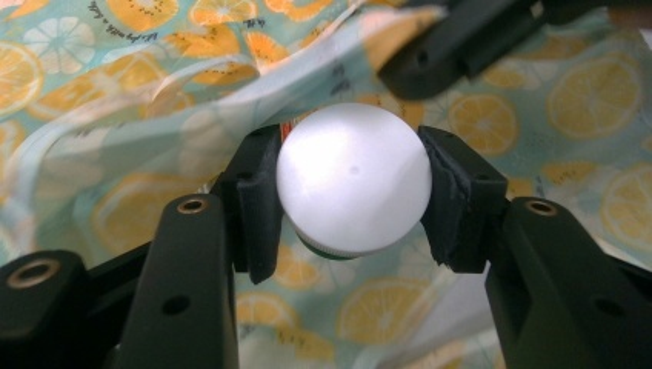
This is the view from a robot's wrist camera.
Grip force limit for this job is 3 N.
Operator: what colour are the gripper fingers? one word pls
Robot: Black
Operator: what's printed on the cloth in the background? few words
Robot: Citrus slices and some lettering
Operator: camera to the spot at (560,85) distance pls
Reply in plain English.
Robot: Depth: 21.6 centimetres.
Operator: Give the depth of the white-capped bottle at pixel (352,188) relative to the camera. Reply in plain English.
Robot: 7.7 centimetres.
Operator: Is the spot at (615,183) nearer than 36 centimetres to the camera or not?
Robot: yes
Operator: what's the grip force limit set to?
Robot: The grip force limit is 3 N.
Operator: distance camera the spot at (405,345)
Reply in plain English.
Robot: Roughly 17.1 centimetres from the viewpoint.
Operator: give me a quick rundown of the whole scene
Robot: A black gripper has its jaws on either side of a round container with a white lid, seen from above. Behind it is a rumpled, patterned cloth or sheet with folds in it. Another dark part pokes in at the top right.
